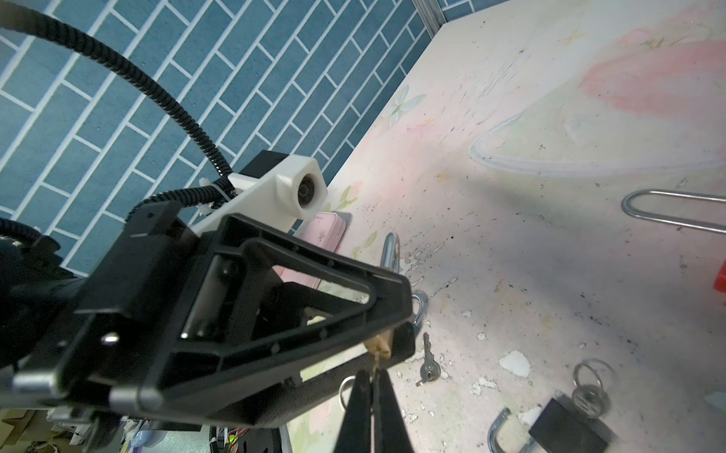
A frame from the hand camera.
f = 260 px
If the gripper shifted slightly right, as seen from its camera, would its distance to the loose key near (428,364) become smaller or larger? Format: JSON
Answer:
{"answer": "smaller"}
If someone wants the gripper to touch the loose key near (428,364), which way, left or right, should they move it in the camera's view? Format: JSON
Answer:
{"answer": "right"}
